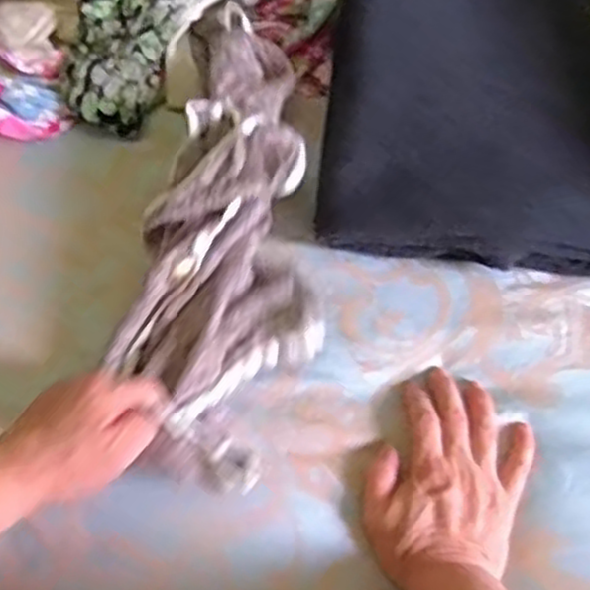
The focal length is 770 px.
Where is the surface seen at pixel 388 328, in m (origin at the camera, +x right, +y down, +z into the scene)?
(0.076, 0.028, 0.636)

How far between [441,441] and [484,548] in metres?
0.08

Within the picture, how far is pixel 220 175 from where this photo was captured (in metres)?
0.61

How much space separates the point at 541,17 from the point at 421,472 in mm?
450

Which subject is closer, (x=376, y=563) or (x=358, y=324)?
(x=376, y=563)

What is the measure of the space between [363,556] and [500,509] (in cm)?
10.6

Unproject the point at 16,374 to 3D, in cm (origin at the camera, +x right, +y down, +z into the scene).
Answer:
(-22.2, 6.3, 60.2)

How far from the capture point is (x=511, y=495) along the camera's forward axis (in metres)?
0.58

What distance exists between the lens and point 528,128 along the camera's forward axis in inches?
26.95

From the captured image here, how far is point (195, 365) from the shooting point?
21.80 inches

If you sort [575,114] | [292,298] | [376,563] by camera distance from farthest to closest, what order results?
1. [575,114]
2. [292,298]
3. [376,563]

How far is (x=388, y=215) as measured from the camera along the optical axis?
2.109ft

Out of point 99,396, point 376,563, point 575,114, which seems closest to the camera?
point 99,396

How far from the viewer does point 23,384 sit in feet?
1.97

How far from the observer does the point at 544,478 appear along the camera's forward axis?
596 mm

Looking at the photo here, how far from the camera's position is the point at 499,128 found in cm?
68.2

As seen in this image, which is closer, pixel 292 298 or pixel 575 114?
pixel 292 298

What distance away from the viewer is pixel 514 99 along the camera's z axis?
693mm

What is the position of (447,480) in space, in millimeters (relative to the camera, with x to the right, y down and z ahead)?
(109, 133, 558)

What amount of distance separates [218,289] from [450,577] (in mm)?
263

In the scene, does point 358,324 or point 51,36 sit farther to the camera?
point 51,36

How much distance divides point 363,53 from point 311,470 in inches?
14.39

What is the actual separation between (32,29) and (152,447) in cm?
45.5
